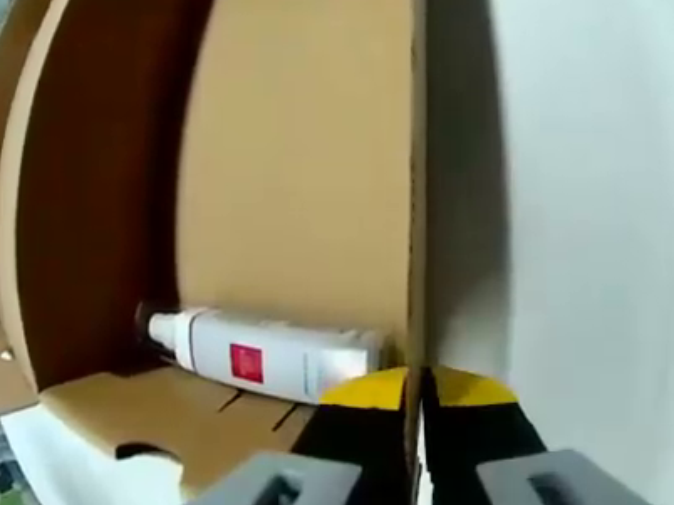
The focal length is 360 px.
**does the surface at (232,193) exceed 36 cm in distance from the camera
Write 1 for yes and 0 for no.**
0

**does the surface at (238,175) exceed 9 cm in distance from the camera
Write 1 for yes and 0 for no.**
1

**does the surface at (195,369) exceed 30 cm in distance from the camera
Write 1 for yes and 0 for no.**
0

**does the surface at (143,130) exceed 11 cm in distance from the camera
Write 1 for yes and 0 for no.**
1

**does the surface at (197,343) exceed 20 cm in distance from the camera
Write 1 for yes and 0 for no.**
0

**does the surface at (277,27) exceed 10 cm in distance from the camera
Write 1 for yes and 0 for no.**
1

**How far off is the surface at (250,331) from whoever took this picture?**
I'd say 13.5 cm.

